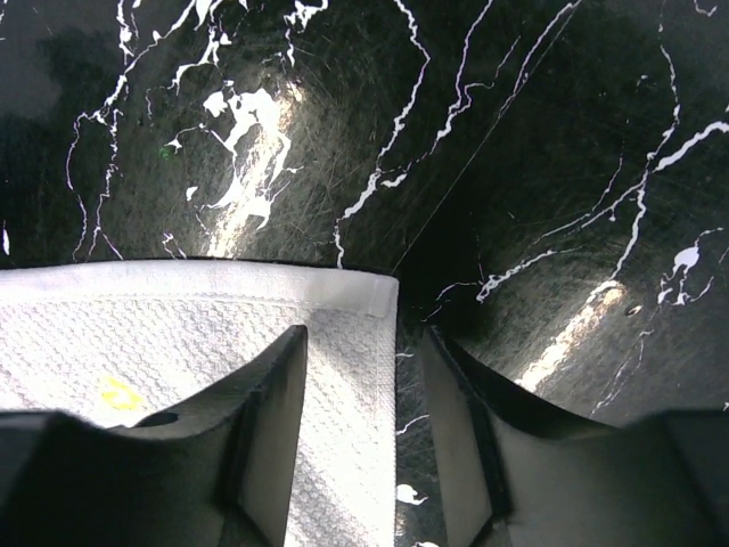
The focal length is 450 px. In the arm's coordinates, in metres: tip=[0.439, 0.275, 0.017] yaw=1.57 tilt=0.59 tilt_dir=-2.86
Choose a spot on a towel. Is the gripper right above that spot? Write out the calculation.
Towel: at (107, 342)
Spot straight below the gripper: (367, 328)
Offset right in the image ≈ -0.108 m
Offset up in the image ≈ -0.014 m
Image right, in the arm's axes = (cos(yaw), sin(yaw)) = (cos(1.57), sin(1.57)) = (0.001, 1.000)
Image up, in the arm's axes = (-sin(yaw), cos(yaw)) = (-1.000, 0.001)
Move = offset right × image right + offset up × image up = -0.108 × (0.001, 1.000) + (-0.014) × (-1.000, 0.001) = (0.014, -0.108) m
New position = tip + move = (0.439, 0.275) + (0.014, -0.108) = (0.453, 0.167) m
Distance to move = √(0.014² + (-0.108)²) = 0.109 m
Lined up (within 0.02 m)? 0.109 ≥ 0.02, so no
